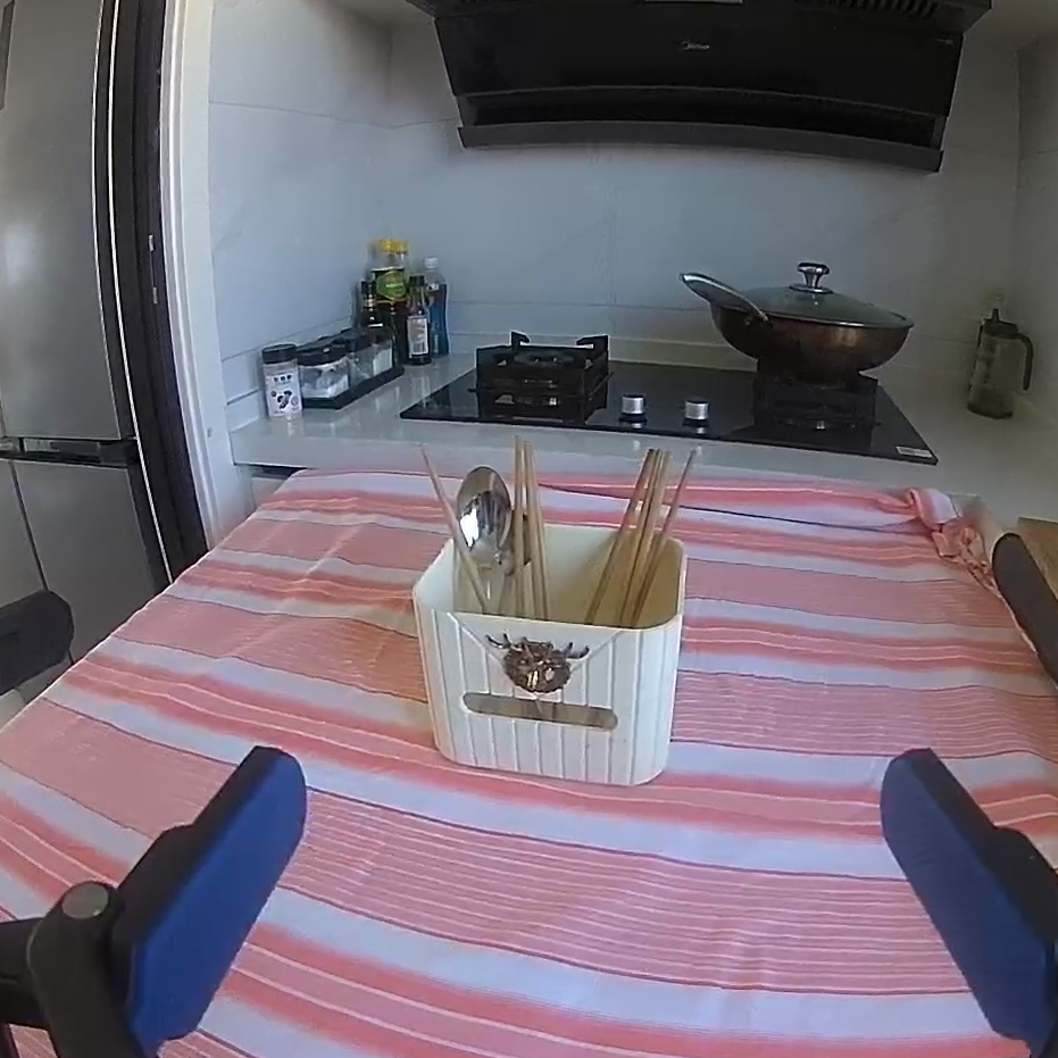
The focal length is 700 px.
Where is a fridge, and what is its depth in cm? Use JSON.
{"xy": [24, 314], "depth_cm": 86.6}
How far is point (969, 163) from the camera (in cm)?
103.6
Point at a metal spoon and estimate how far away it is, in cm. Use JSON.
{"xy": [485, 509], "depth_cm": 47.8}
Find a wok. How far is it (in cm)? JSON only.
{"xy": [819, 334], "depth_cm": 88.5}
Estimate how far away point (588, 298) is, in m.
1.32
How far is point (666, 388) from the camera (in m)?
1.13
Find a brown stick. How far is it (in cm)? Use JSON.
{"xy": [636, 499], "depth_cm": 49.4}
